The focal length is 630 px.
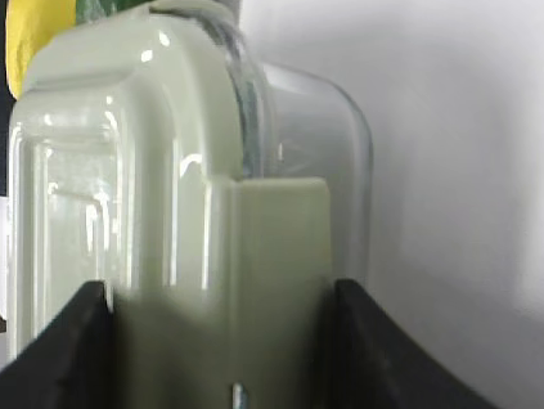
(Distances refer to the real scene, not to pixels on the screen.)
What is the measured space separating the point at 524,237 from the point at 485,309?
16mm

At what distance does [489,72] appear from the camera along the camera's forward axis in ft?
0.392

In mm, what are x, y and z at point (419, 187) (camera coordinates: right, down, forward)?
(31, -4, 134)

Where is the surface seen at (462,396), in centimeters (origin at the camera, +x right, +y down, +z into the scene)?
(2.4, 2.4, 8.2)

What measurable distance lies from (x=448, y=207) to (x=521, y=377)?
3.3 cm

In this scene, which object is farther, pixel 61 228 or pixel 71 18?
pixel 71 18

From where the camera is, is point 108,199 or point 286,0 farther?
point 286,0

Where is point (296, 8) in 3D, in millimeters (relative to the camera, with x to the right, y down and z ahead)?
(6, -51, 164)

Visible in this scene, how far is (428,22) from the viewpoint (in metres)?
0.130

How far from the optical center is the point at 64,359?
8.7 centimetres

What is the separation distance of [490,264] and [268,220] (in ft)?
0.163

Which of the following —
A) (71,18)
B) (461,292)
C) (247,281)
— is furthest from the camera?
(71,18)

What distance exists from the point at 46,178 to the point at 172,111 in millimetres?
54

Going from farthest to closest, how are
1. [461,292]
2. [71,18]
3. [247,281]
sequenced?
[71,18] → [461,292] → [247,281]

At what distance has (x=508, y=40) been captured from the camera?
11.6 centimetres

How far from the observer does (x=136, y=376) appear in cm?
10.4

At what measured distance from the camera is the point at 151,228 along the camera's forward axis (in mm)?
99

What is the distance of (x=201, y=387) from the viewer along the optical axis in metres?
0.094

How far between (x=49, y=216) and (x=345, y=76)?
0.076 m

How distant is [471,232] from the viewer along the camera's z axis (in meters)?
0.124

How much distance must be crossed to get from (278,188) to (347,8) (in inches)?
2.78

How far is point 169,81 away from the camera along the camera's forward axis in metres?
0.100

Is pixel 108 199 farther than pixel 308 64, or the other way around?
pixel 308 64
